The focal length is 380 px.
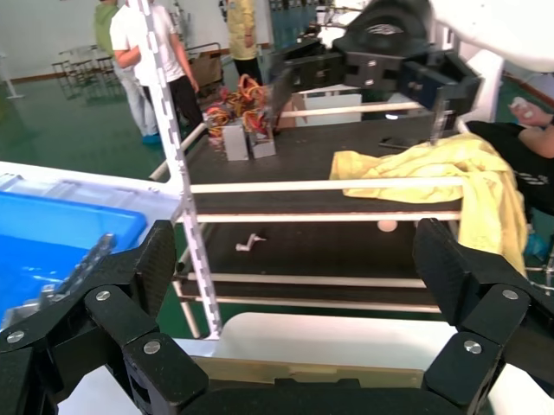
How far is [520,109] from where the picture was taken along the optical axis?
5.244 feet

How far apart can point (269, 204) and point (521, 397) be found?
0.81 m

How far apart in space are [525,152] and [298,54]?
4.963 feet

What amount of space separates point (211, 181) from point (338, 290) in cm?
61.4

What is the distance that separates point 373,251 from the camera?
1533mm

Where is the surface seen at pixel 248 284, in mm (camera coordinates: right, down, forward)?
(-110, 297, 1455)

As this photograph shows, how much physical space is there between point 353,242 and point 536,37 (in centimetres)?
112.9

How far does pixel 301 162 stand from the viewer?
1.44 meters

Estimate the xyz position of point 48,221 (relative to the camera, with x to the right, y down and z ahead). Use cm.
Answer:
(-32.5, 2.0, 52.8)

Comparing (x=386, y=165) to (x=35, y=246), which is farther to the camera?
(x=386, y=165)

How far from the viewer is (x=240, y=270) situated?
1526 millimetres

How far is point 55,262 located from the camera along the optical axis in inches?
20.23

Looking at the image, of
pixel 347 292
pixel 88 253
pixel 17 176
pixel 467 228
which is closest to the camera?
pixel 88 253

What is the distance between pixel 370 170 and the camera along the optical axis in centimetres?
119.8

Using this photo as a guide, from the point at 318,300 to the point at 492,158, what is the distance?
2.394 ft

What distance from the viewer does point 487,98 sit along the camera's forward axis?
6.207 ft

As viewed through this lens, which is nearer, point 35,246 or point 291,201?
point 35,246

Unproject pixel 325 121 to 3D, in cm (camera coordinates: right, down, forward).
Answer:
(22.8, -40.3, 177.3)

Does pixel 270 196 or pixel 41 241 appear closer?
pixel 41 241

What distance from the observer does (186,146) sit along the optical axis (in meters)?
1.59

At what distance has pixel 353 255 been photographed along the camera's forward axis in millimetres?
1526

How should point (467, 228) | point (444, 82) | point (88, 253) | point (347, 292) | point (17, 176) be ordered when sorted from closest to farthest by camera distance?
point (444, 82) → point (88, 253) → point (17, 176) → point (467, 228) → point (347, 292)

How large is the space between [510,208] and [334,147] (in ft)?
2.19
